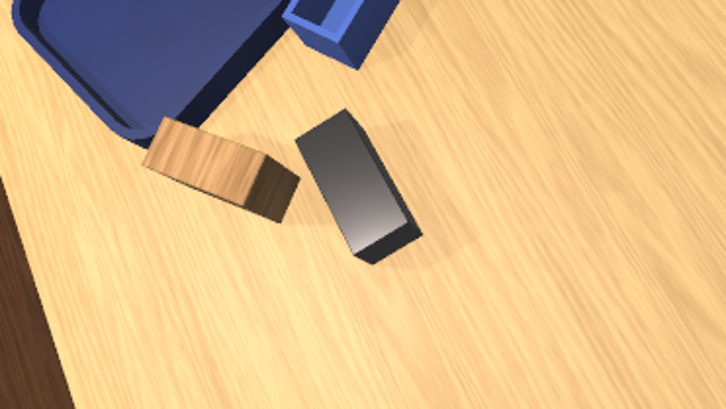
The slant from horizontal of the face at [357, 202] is 0°.
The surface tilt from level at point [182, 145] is 0°.
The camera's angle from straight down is 22°.
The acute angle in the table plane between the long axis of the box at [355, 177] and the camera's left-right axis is 62°.
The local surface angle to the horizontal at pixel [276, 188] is 90°.
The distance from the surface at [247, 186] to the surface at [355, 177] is 7.0 cm.
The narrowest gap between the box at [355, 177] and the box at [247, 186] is 1.7 cm.
